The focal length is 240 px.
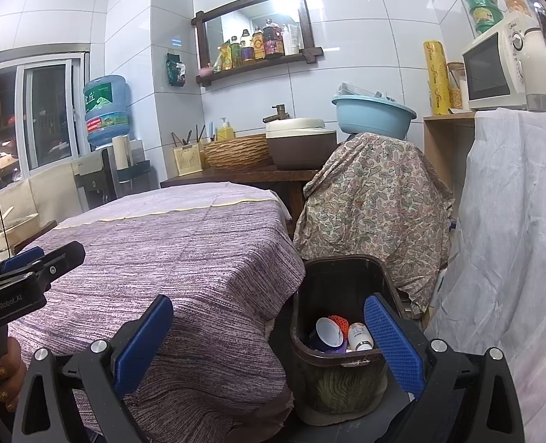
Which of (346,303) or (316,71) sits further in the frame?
(316,71)

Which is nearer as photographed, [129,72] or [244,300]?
[244,300]

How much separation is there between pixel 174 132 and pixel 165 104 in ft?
0.56

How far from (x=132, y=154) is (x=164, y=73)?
48.3 centimetres

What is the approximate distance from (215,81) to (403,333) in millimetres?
1557

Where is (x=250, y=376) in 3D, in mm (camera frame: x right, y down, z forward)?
(-30, 214, 279)

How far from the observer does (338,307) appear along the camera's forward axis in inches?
24.16

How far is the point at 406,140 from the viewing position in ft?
3.42

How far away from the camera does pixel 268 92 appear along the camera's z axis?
3.938 feet

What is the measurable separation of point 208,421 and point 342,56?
1.45 meters

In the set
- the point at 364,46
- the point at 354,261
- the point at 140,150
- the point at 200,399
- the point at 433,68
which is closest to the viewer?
the point at 200,399

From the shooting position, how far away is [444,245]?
2.372 feet

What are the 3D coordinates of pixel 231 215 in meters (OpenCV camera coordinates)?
(-0.083, -0.013, 0.469)

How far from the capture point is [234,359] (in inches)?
10.31

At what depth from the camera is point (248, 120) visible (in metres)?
1.30

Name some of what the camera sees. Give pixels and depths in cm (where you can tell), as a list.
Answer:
- white cup (359,336): 55.9 cm
- flowery cloth (373,206): 77.5 cm
- white sheet (516,249)
- dark brown trash bin (340,369)
- blue cup (328,332): 57.5 cm
- white microwave (491,72)

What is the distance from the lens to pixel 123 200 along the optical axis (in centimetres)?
74.8

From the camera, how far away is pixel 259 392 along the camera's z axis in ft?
0.96
